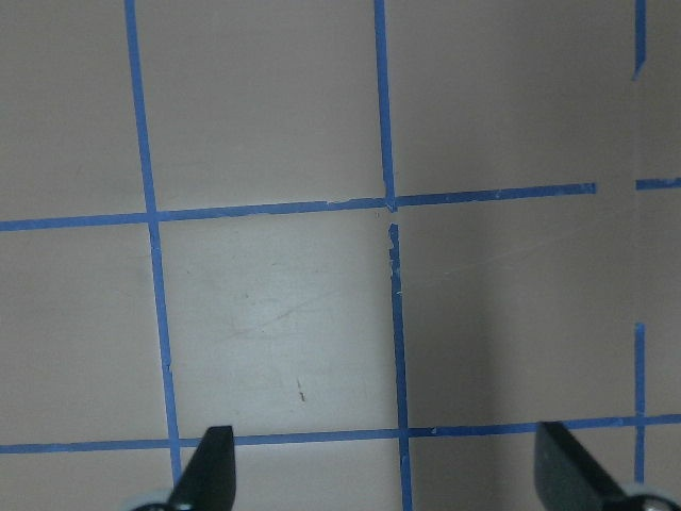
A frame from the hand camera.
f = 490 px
From this vantage point, how far off is the point at (500, 231)? Answer in a sentence.
The camera sees the point at (500, 231) at a depth of 48.4cm.
Estimate how far from the lens the point at (359, 339) is. Answer in a sentence.
The point at (359, 339) appears at a camera distance of 50.0cm.
From this vantage point, how far off is the point at (150, 204)? Answer in a sentence.
Looking through the camera, the point at (150, 204) is about 49.2cm away.
Distance between the point at (617, 297) and the point at (172, 63) please
Answer in a sentence.
The point at (172, 63) lies at a distance from the point at (617, 297) of about 49.1cm.
Give the depth of the point at (469, 487) relative to the camera. Answer in a sentence.
In this image, the depth of the point at (469, 487) is roughly 51.4cm.
